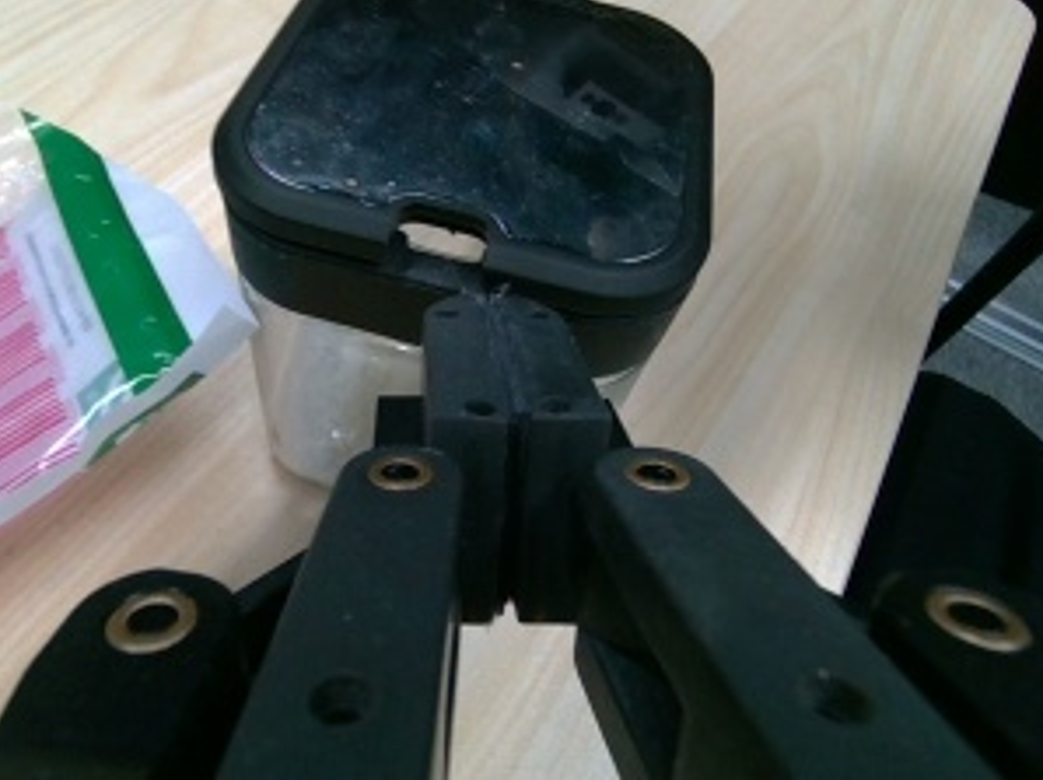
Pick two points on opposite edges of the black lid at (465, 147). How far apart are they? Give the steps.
Physical size ≈ 7.2 cm
Edge pixels: (223, 122), (707, 172)
Apparent size = √((707 - 223)² + (172 - 122)²) = 487 px
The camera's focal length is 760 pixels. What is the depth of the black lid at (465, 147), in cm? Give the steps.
Depth = focal length · physical size / apparent size = 760 · 7.2 / 487 = 11.2 cm
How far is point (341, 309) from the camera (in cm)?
10.2
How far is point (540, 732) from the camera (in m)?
0.152
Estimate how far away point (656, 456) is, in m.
0.078
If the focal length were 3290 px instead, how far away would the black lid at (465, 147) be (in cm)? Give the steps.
Depth = focal length · physical size / apparent size = 3290 · 7.2 / 487 = 48.6 cm
